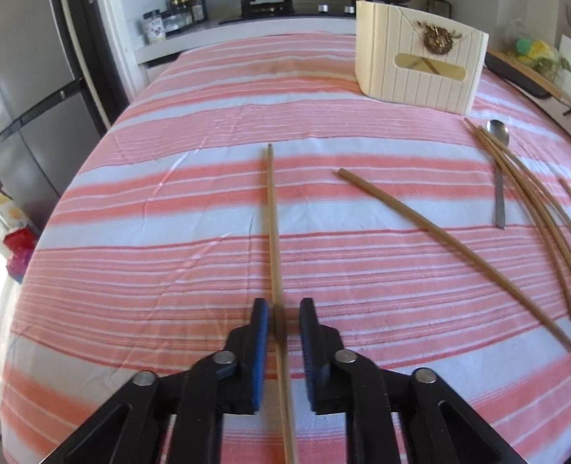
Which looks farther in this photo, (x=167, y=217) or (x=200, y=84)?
(x=200, y=84)

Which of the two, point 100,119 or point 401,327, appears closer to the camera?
point 401,327

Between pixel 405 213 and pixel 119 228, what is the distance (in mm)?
206

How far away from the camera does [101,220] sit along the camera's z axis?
17.8cm

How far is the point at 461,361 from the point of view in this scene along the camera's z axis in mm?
100

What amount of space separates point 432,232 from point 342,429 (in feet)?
0.42

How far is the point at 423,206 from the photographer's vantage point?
0.547 feet

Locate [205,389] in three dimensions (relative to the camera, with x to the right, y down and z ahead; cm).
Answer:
(-2.1, 4.2, 5.9)

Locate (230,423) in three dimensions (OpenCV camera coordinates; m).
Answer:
(-0.024, 0.085, 0.092)

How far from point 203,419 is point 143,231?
0.15 metres

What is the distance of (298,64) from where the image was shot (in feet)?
1.20

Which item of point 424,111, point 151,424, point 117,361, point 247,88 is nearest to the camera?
point 151,424

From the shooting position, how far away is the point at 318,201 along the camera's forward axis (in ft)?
0.57

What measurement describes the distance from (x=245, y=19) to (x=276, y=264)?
0.81 metres

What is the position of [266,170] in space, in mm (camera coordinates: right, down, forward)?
(-14, -47, 197)

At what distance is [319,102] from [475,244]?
0.22 metres

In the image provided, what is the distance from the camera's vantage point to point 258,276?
0.14m

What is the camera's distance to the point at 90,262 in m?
0.15

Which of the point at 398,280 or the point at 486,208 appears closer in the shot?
the point at 398,280

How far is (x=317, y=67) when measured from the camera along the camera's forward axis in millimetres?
354

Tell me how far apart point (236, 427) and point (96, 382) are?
0.278ft

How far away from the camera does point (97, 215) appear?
18.2 cm

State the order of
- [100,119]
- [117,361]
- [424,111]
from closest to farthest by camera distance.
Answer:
[117,361], [424,111], [100,119]
